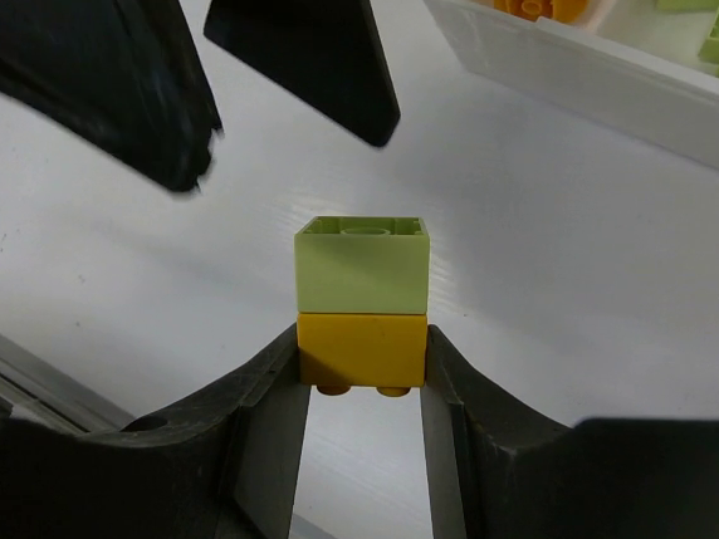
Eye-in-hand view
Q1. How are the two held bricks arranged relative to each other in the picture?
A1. The light green brick is directly above the orange one in the picture, and they are touching.

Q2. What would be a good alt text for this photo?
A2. A black gripper holds a light green brick and an orange brick joined together over a pale surface.

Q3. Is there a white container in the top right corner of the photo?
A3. Yes, part of a white container is visible there.

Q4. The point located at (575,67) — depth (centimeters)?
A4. 25.1 cm

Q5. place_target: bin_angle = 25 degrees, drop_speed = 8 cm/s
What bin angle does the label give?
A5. 25 degrees

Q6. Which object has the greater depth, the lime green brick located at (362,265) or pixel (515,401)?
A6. The lime green brick located at (362,265)

